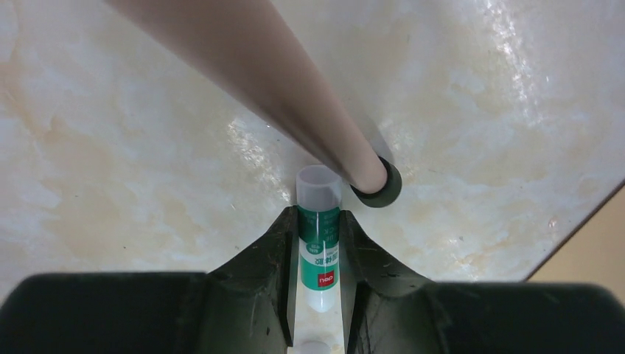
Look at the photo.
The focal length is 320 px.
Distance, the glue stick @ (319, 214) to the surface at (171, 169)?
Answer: 7.4 centimeters
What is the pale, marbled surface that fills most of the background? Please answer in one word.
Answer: Floor
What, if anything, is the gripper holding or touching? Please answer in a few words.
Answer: A white cylindrical object with a green label
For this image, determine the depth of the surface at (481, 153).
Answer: 13.8 centimeters
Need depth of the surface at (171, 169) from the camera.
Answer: 15.1 centimeters
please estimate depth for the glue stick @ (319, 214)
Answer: 13.5 centimeters
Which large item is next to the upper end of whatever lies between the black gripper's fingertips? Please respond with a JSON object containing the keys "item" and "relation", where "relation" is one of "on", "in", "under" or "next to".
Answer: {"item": "pinkish-brown pole with a dark end cap", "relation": "next to"}
